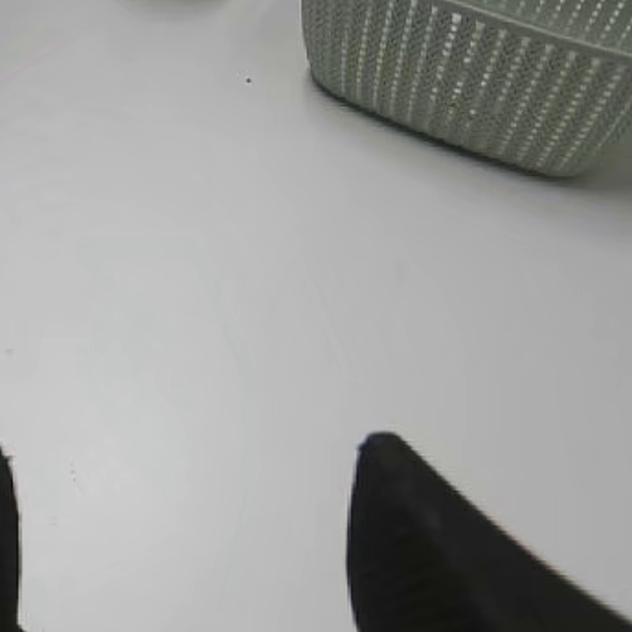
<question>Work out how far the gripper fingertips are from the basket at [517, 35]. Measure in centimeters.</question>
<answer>Approx. 36.7 centimeters</answer>
